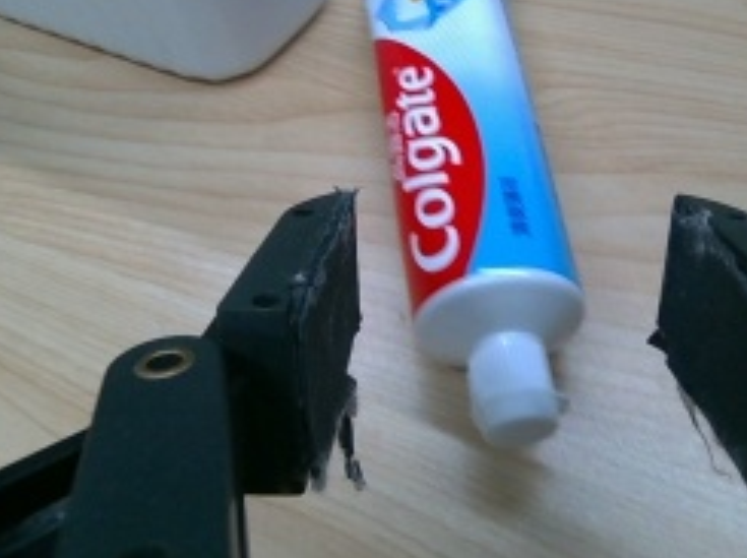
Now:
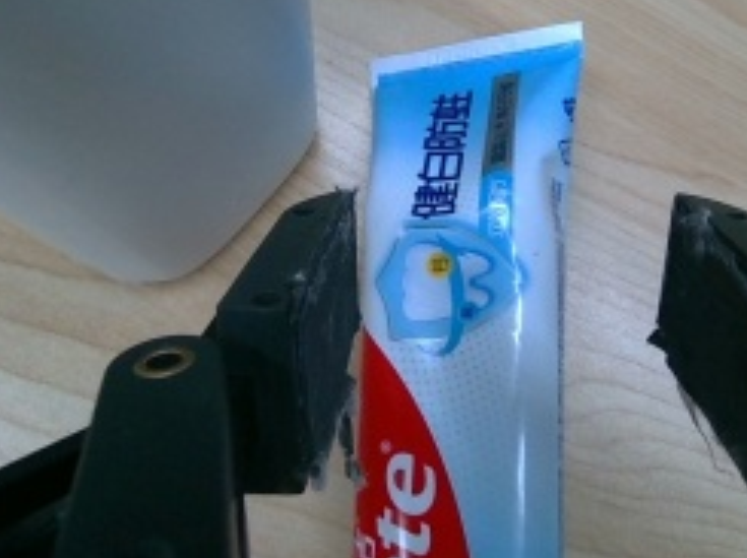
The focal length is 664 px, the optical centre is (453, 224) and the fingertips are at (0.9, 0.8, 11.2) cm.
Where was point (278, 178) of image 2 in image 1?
[299, 23]
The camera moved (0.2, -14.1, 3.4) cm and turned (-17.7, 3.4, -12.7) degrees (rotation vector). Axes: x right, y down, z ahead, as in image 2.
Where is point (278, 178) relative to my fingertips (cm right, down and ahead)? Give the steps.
Same point in image 1: (299, 23)
Lens distortion: small
Corrected for the turn = (299, 23) rotated by (17.7, -3.4, 12.7) degrees = (309, -279)
Shift in y = -279 - 178 = -457 px
Pixels from centre = -279 - 224 = -503 px
Depth = (focal length * move down - pixels from centre * move ahead) / shift = (664 * (-14.1) - (-503) * 3.4) / (-457) = (-9362.4 - (-1710.2)) / (-457) = -7652.2 / (-457) = 16.7 cm
Right of the camera = (x - centre x) * depth / focal length = (278 - 453) * 16.7 / 664 = -4.4 cm
Down from the camera = (y - centre y) * depth / focal length = (178 - 224) * 16.7 / 664 = -1.2 cm
From the fingertips = (right, down, depth) - fingertips = (-4.4, -1.2, 16.7) - (0.9, 0.8, 11.2) = (-5.3, -2.0, 5.5) cm
Would closing now pinch that exact spot? no
